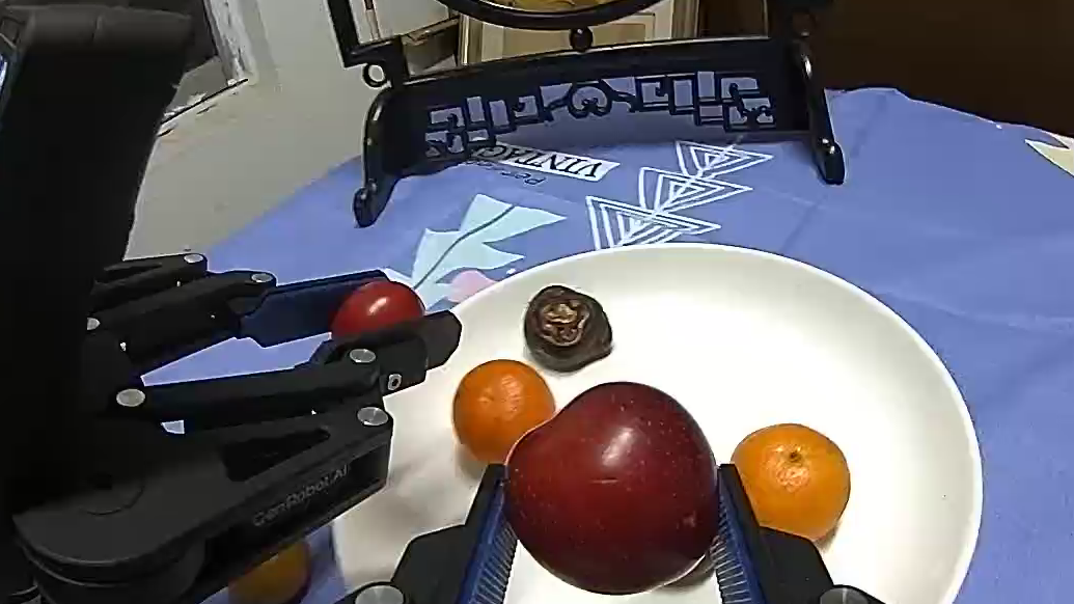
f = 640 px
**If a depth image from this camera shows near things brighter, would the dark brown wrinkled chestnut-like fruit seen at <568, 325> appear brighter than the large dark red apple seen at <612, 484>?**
No

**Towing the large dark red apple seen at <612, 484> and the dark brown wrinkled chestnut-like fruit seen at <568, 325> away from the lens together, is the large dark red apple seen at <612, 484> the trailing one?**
Yes

